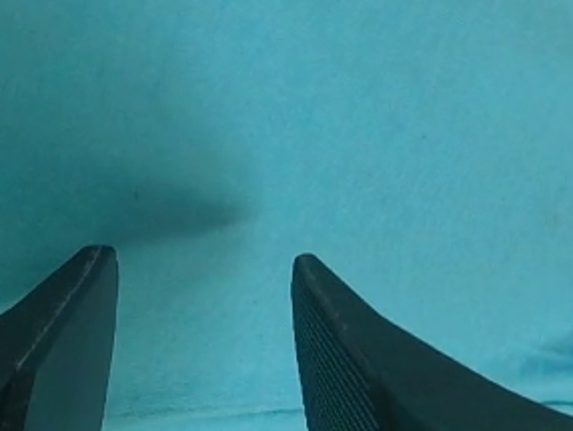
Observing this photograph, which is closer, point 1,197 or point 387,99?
point 1,197

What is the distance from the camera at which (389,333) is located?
4.03 inches

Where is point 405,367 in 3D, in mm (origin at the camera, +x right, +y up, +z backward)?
(13, -17, -91)

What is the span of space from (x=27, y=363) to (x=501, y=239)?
15.0 cm

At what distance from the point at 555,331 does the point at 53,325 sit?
0.179 meters

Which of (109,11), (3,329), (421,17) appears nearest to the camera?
(3,329)

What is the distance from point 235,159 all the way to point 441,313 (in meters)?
0.084

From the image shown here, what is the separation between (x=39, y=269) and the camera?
0.150m

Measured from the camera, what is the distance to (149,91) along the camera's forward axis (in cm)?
14.3

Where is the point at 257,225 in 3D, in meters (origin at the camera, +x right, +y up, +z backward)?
(-0.007, -0.002, -0.170)

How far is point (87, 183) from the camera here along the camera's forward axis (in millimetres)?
146

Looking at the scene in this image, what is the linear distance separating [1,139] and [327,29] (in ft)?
0.218

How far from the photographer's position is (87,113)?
0.139 meters

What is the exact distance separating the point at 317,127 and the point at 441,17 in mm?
35

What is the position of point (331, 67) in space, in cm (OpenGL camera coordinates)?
(0.9, 3.0, -16.1)

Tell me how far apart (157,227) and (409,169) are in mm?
62

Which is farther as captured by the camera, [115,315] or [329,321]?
[115,315]

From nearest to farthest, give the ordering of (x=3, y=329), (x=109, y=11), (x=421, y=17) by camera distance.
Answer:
(x=3, y=329)
(x=109, y=11)
(x=421, y=17)

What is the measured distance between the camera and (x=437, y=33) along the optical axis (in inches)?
6.66

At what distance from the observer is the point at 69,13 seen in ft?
0.423

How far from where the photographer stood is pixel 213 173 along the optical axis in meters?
0.158

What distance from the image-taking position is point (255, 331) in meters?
0.185

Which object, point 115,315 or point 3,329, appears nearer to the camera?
point 3,329
